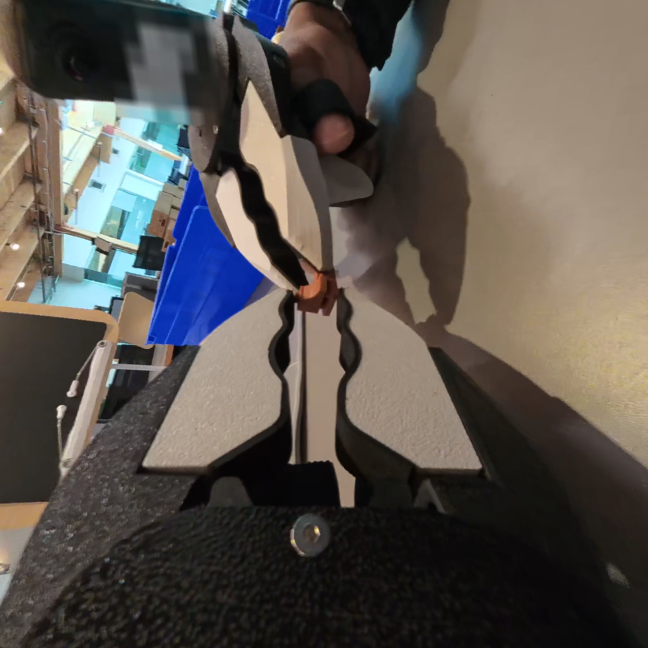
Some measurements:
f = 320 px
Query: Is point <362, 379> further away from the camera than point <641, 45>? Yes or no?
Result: No.
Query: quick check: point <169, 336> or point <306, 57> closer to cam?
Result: Point <306, 57>.
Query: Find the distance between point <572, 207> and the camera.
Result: 11.9 centimetres.
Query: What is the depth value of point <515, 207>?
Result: 13.7 centimetres.
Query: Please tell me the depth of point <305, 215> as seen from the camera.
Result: 12.9 centimetres.
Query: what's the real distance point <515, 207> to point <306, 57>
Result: 13.3 centimetres.
